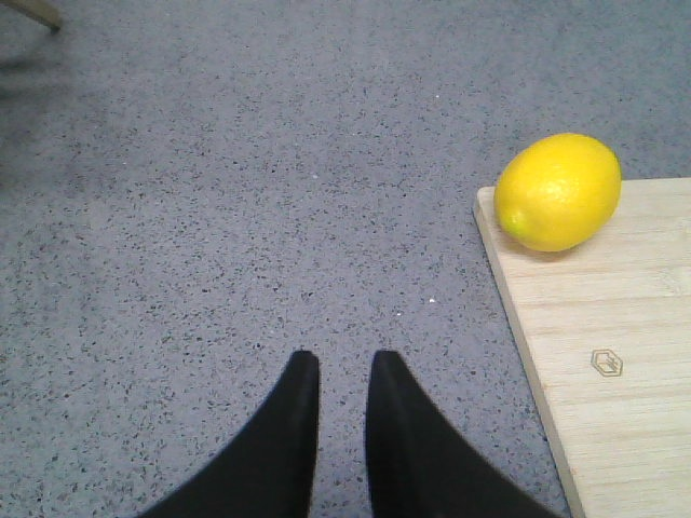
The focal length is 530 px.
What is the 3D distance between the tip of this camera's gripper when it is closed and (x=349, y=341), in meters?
0.21

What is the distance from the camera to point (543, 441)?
28.6cm

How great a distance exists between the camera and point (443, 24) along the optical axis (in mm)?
550

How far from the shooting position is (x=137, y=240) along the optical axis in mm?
365

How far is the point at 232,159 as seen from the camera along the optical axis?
1.368 ft

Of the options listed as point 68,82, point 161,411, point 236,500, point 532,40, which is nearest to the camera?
point 236,500

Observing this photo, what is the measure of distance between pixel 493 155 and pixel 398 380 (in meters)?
0.36

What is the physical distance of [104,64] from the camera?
1.607 feet

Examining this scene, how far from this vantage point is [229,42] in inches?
20.40

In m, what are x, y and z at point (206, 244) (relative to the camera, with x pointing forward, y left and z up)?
(0.365, 0.095, -0.005)

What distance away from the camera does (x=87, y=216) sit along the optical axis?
0.38 m

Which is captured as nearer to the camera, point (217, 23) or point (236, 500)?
point (236, 500)

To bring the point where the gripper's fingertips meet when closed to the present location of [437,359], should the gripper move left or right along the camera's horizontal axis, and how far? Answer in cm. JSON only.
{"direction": "right", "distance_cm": 5.4}

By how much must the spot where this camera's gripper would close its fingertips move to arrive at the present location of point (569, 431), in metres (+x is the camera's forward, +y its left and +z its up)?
(0.156, -0.114, -0.065)

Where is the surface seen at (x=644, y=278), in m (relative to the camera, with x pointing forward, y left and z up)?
(0.333, -0.185, -0.026)

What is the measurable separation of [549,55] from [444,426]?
513mm

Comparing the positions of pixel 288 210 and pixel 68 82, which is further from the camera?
pixel 68 82

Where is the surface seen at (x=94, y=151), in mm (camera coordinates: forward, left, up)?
(418, 196, 67)

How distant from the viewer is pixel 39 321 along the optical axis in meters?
0.33

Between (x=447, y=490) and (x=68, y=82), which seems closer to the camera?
(x=447, y=490)

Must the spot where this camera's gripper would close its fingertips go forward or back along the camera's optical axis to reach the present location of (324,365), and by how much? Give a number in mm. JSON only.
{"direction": "forward", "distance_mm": 195}

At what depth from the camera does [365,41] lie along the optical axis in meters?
0.53

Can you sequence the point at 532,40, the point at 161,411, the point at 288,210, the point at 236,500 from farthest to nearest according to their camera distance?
1. the point at 532,40
2. the point at 288,210
3. the point at 161,411
4. the point at 236,500

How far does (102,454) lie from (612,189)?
315 millimetres

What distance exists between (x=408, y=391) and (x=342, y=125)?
14.64 inches

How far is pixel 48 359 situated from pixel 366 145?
0.27 m

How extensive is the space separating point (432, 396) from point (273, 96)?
11.53 inches
